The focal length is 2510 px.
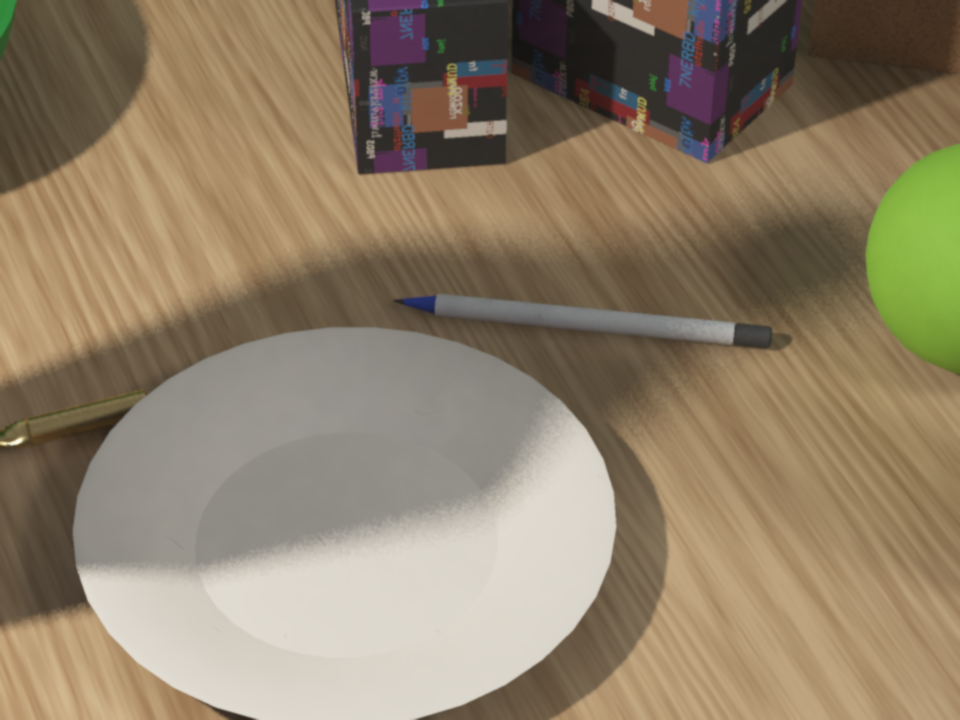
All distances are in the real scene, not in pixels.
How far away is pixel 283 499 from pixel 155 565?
53 mm

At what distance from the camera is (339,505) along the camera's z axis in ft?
2.744

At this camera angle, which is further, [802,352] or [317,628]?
[802,352]

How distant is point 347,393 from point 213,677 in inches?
5.29

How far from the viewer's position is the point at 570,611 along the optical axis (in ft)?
2.579

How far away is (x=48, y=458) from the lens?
2.812 feet

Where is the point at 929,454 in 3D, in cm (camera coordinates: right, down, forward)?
(15.4, 3.2, 86.0)

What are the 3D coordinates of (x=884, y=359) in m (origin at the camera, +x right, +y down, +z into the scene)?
(0.144, 0.000, 0.894)

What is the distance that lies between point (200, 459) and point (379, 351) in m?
0.075

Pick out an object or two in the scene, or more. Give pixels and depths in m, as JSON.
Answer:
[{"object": "pen", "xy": [593, 320], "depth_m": 0.898}]

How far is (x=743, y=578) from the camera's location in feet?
2.688

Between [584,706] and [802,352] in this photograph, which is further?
[802,352]

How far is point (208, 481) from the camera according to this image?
33.14 inches

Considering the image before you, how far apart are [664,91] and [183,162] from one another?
0.188 m

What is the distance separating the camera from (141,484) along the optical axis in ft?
2.727

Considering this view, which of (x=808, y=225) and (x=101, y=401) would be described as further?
(x=808, y=225)

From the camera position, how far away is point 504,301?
0.904 m

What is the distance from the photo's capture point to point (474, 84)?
94.3 centimetres
